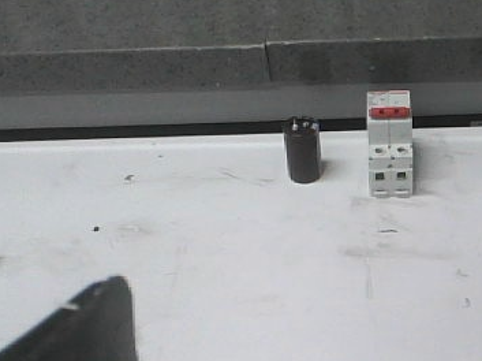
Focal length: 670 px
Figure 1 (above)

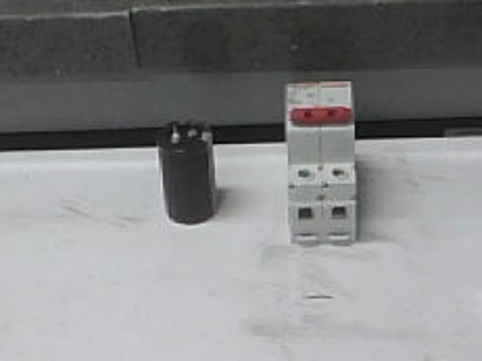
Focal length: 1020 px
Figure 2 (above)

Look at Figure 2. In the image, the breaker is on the right.
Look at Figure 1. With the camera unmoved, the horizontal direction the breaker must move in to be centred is left.
